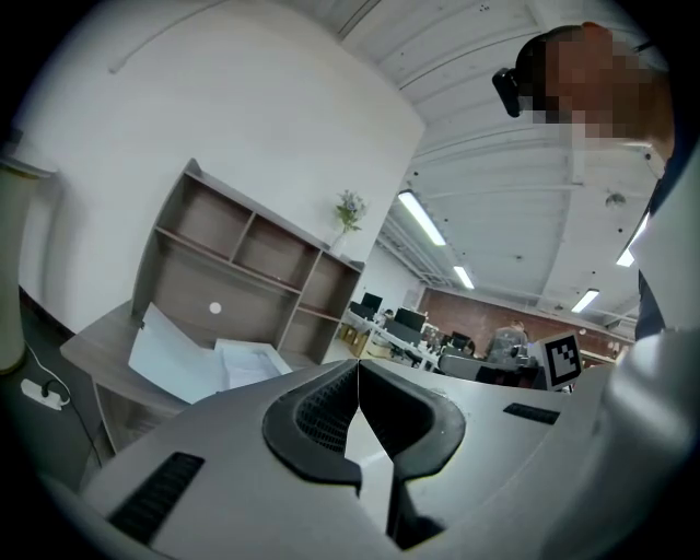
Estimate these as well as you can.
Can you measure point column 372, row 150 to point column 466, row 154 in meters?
Best guess: 1.24 m.
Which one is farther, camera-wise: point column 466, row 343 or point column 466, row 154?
Point column 466, row 343 sits farther back.
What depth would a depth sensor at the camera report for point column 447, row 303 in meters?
Somewhere near 4.80 m.
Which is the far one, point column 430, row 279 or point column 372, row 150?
Point column 430, row 279 is farther.
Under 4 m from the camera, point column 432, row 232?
yes
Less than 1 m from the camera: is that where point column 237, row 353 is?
yes
